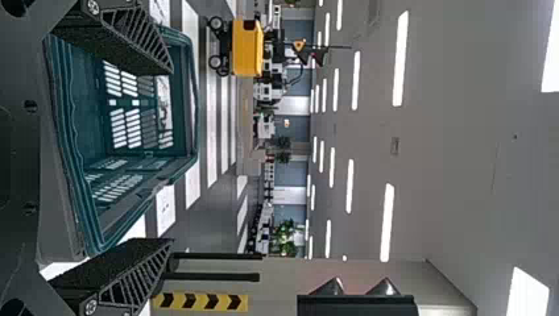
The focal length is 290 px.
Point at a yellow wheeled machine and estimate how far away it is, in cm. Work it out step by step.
Location: (239, 34)
Opposite edges: (235, 20), (235, 74)
Size in the image = 74 - 20 = 54 px
Real size ≈ 71.6 cm
Depth = focal length × real size / size in the image = 290 × 71.6 / 54 = 384.5 cm
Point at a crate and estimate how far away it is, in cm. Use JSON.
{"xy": [124, 144], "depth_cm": 47.6}
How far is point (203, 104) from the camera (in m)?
3.762
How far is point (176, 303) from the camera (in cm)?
238.0
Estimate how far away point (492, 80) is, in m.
2.248
